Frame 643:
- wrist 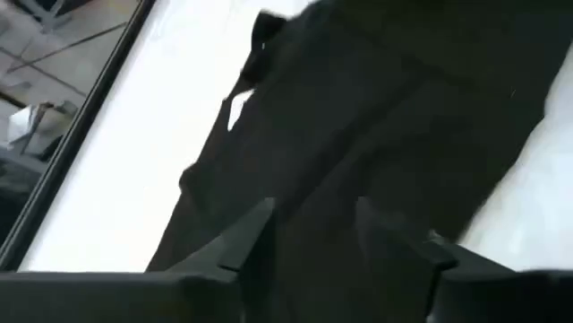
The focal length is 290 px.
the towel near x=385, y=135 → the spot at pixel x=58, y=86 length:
354.2 centimeters
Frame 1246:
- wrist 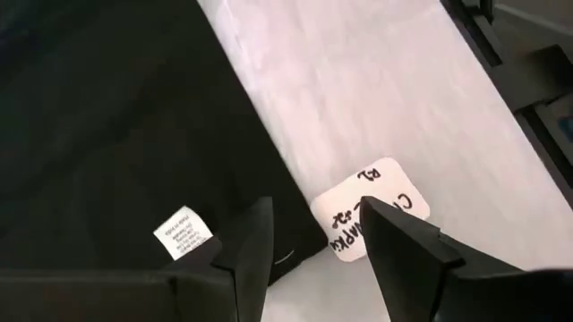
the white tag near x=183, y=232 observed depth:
16.0 centimeters
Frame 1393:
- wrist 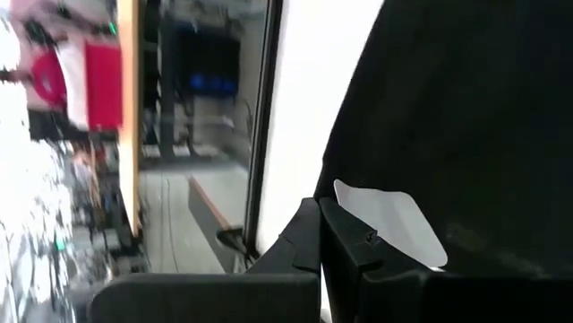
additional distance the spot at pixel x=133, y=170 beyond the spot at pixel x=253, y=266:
171.9 centimeters
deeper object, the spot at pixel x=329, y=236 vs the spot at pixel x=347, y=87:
The spot at pixel x=347, y=87
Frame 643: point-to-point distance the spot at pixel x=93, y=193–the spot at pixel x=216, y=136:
18.0 centimeters
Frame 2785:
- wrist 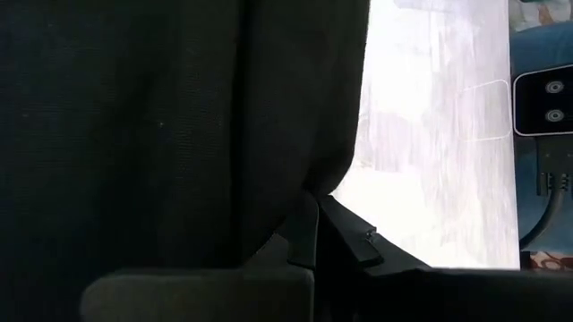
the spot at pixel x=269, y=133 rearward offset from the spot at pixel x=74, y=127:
2.6 centimeters
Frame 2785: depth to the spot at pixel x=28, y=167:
7.1 centimeters
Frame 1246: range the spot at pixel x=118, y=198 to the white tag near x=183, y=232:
4.7 centimeters
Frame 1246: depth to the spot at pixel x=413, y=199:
14.8 centimeters
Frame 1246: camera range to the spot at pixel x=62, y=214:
17.1 centimeters
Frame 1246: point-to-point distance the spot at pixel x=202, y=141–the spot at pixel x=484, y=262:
14.6 centimeters
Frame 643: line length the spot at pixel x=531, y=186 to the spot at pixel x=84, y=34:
396.1 centimeters
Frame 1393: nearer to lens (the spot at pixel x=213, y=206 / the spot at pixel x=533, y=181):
The spot at pixel x=533, y=181
